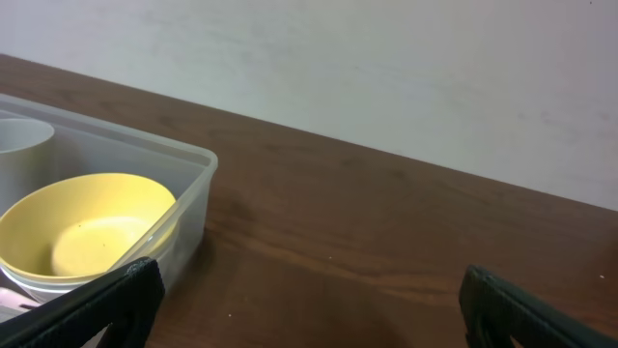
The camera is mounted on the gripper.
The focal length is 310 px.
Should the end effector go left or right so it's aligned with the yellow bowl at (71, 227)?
Left.
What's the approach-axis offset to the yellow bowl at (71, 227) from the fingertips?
141 mm.
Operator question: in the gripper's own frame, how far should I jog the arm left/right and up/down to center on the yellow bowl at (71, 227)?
Left 194 mm / down 76 mm.
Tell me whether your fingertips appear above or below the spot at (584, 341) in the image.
Above.
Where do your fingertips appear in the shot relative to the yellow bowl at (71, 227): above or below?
Below.
